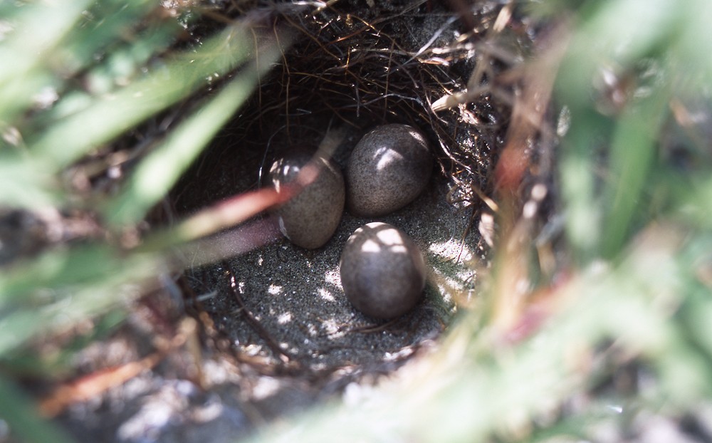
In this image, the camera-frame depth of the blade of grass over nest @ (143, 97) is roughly 101 mm.
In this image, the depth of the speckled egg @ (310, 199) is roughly 147 mm.
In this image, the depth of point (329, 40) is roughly 146 mm.
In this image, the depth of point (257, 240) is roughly 155 mm.
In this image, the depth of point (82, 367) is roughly 100 mm.
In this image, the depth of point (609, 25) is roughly 88 mm.
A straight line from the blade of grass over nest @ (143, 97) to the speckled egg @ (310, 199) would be 52 mm long.
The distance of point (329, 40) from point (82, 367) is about 82 mm.
